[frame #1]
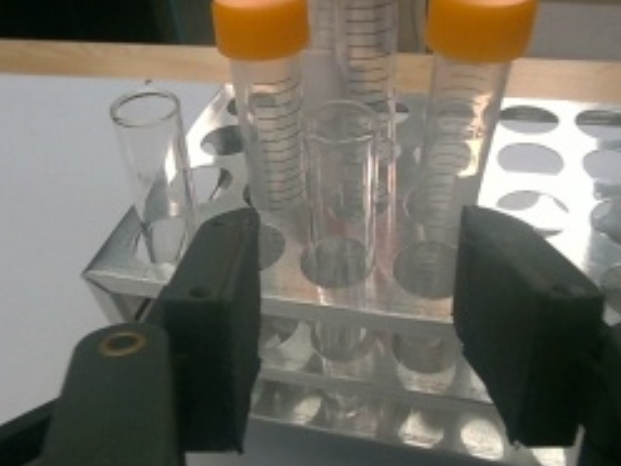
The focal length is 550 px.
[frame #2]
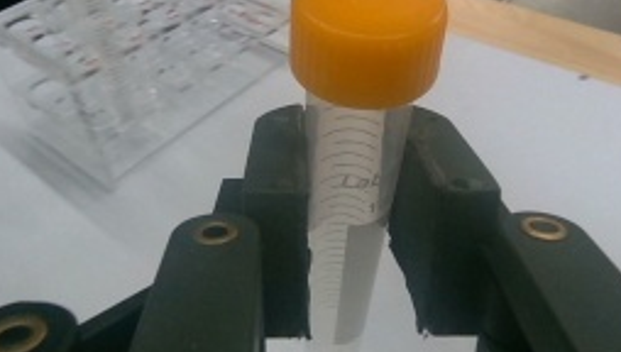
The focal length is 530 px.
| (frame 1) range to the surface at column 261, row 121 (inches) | 5.2 |
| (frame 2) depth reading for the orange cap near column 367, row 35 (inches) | 2.3 |
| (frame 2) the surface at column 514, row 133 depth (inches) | 11.7 |
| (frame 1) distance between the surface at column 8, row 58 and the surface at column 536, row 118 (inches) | 18.9 |
